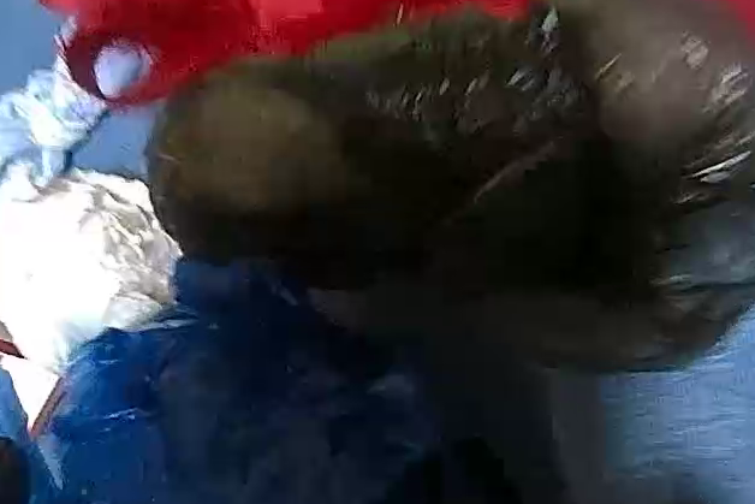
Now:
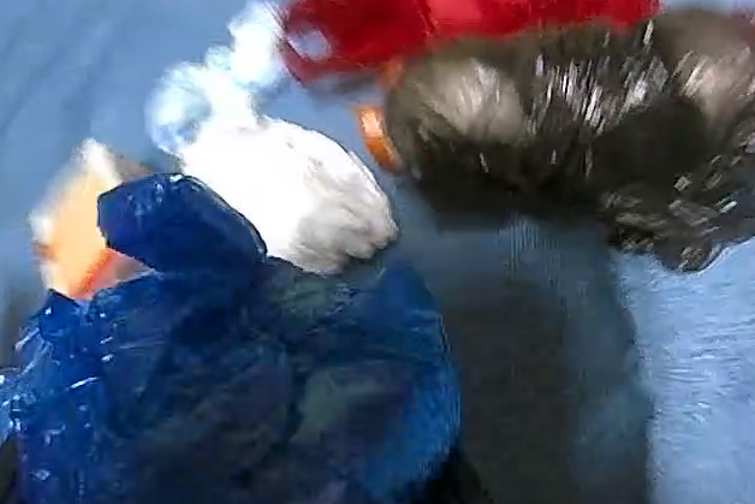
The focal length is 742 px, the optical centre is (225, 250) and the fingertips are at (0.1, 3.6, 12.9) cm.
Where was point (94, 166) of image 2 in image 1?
out of view
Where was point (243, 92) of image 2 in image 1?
[61, 127]
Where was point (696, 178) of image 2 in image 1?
[646, 230]
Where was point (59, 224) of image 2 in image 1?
out of view
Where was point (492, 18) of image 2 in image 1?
[334, 8]
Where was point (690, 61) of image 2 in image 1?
[615, 68]
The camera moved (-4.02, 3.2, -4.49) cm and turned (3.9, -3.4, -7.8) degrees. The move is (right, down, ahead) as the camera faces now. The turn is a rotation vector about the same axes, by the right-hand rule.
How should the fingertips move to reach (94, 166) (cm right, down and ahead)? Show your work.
In image 1: out of view, so can't triangulate
Depth ~ 28.4 cm
Right of the camera = (x - centre x) * depth / focal length = (94 - 225) * 28.4 / 742 = -5.0 cm
Down from the camera = (y - centre y) * depth / focal length = (166 - 250) * 28.4 / 742 = -3.2 cm
Offset = (right, down, depth) - fingertips = (-5.0, -3.2, 28.4) - (0.1, 3.6, 12.9) = (-5.1, -6.8, 15.5) cm
Would the fingertips close on that exact spot? no
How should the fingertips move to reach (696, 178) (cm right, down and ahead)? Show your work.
In image 1: (646, 230)
Lens distortion: too large to triangulate
Depth ~ 14.6 cm
Right of the camera ~ 10.9 cm
Down from the camera ~ -1.7 cm
Offset = (right, down, depth) - fingertips = (10.9, -1.7, 14.6) - (0.1, 3.6, 12.9) = (10.8, -5.3, 1.7) cm
Would the fingertips close on that exact spot? no
